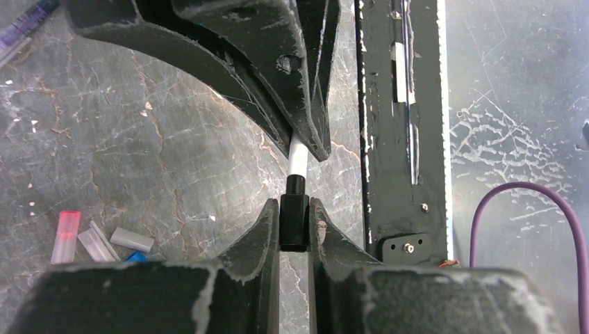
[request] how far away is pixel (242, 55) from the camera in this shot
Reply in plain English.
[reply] I'd estimate 4.0 inches.
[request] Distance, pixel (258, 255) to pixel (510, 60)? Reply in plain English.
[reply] The distance is about 19.5 inches.
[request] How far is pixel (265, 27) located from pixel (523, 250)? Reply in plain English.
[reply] ~20.4 inches
